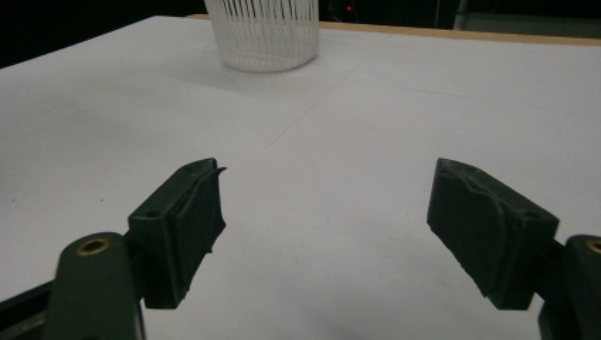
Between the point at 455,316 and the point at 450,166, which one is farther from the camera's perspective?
the point at 455,316

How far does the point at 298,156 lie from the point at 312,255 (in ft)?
0.281

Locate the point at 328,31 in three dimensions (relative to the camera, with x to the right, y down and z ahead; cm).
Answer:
(4.2, -20.1, 44.4)

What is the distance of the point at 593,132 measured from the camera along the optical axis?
0.214 m

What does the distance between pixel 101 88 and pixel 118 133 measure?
0.129 metres

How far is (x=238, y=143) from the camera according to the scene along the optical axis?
247mm

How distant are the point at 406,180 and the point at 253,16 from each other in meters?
0.225

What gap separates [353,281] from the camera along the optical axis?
14.8 cm

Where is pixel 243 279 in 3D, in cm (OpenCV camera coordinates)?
(-2.8, 5.5, 15.5)

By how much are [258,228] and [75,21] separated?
2.818ft

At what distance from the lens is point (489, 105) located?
0.251 m

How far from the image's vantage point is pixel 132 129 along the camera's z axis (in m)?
0.281

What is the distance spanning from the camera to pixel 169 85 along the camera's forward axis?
35.1 centimetres

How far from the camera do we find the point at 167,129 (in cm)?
27.5

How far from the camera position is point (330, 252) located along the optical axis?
16.2 cm

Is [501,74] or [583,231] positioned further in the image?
[501,74]

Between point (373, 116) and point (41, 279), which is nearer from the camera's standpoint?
point (41, 279)

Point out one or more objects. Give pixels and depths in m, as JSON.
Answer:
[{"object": "basket", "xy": [264, 31], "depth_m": 0.311}]
